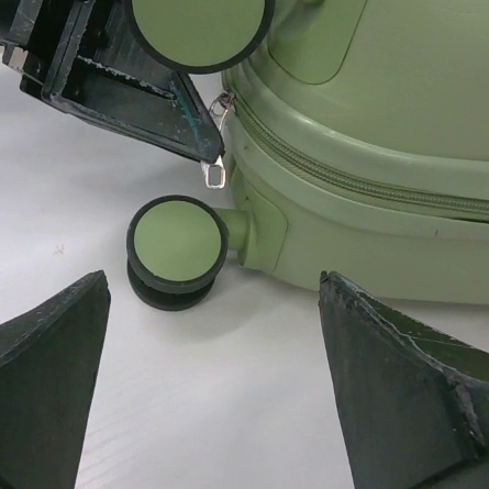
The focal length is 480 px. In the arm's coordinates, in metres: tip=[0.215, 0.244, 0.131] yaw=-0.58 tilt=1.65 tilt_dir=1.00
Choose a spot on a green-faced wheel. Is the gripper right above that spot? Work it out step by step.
Green-faced wheel: pixel (179, 235)
Spot straight below the gripper: (174, 429)
Offset right in the image ≈ -0.008 m
Offset up in the image ≈ 0.081 m
Image right, in the arm's axes = (cos(yaw), sin(yaw)) = (cos(-0.58), sin(-0.58)) = (0.836, -0.548)
Image up, in the arm's axes = (-sin(yaw), cos(yaw)) = (0.548, 0.836)
Move = offset right · image right + offset up · image up = -0.008 · (0.836, -0.548) + 0.081 · (0.548, 0.836) = (0.038, 0.072) m
Target = tip + move = (0.215, 0.244) + (0.038, 0.072) = (0.253, 0.316) m
Distance to move = √(0.038² + 0.072²) = 0.081 m
Lined up (within 0.02 m)? 0.081 ≥ 0.02, so no
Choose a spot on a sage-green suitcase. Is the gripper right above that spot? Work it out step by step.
Sage-green suitcase: pixel (454, 125)
Spot straight below the gripper: (174, 429)
Offset right in the image ≈ 0.090 m
Offset up in the image ≈ 0.064 m
Image right, in the arm's axes = (cos(yaw), sin(yaw)) = (cos(-0.58), sin(-0.58)) = (0.836, -0.548)
Image up, in the arm's axes = (-sin(yaw), cos(yaw)) = (0.548, 0.836)
Move = offset right · image right + offset up · image up = 0.090 · (0.836, -0.548) + 0.064 · (0.548, 0.836) = (0.110, 0.004) m
Target = tip + move = (0.215, 0.244) + (0.110, 0.004) = (0.325, 0.248) m
Distance to move = √(0.110² + 0.004²) = 0.110 m
Lined up (within 0.02 m)? 0.110 ≥ 0.02, so no
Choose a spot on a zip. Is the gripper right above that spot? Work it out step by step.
Zip: pixel (457, 208)
Spot straight below the gripper: (174, 429)
Offset right in the image ≈ 0.109 m
Offset up in the image ≈ 0.057 m
Image right, in the arm's axes = (cos(yaw), sin(yaw)) = (cos(-0.58), sin(-0.58)) = (0.836, -0.548)
Image up, in the arm's axes = (-sin(yaw), cos(yaw)) = (0.548, 0.836)
Move = offset right · image right + offset up · image up = 0.109 · (0.836, -0.548) + 0.057 · (0.548, 0.836) = (0.122, -0.012) m
Target = tip + move = (0.215, 0.244) + (0.122, -0.012) = (0.337, 0.232) m
Distance to move = √(0.122² + (-0.012)²) = 0.123 m
Lined up (within 0.02 m)? 0.123 ≥ 0.02, so no
